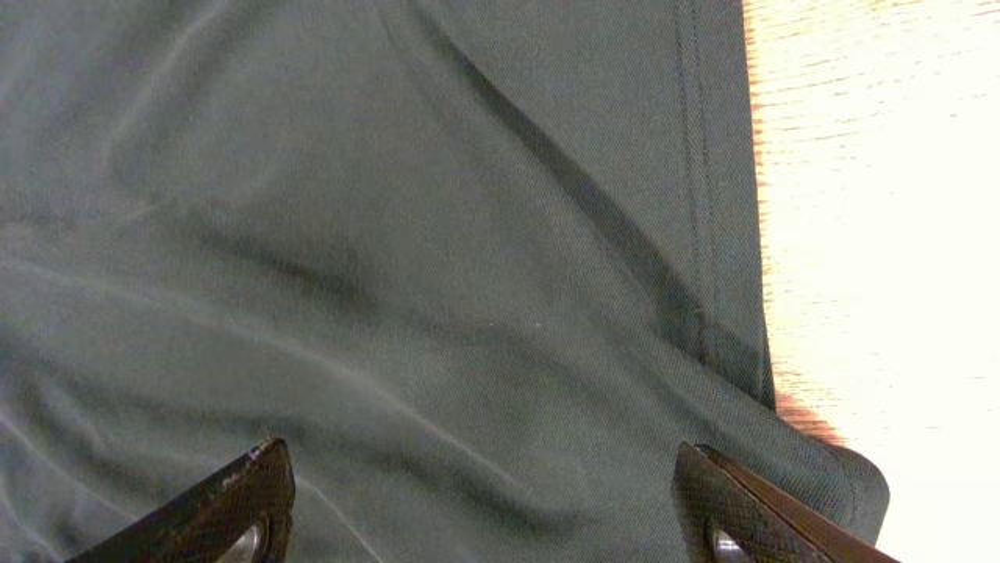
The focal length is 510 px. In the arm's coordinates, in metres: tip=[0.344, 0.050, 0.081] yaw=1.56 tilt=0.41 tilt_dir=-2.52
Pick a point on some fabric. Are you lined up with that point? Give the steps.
Fabric: at (380, 240)
Spot straight below the gripper: (558, 353)
Gap right in the picture ~ -0.070 m
Gap up in the picture ~ 0.039 m
Picture right, in the arm's axes = (cos(yaw), sin(yaw)) = (cos(1.56), sin(1.56)) = (0.011, 1.000)
Picture up, in the arm's axes = (-sin(yaw), cos(yaw)) = (-1.000, 0.011)
Move = gap right * picture right + gap up * picture up = -0.070 * (0.011, 1.000) + 0.039 * (-1.000, 0.011) = (-0.040, -0.070) m
Goal = tip + move = (0.344, 0.050) + (-0.040, -0.070) = (0.304, -0.020) m
Length of the move = sqrt((-0.040)**2 + (-0.070)**2) = 0.081 m
Lined up (within 0.02 m)? 0.081 >= 0.02, so no
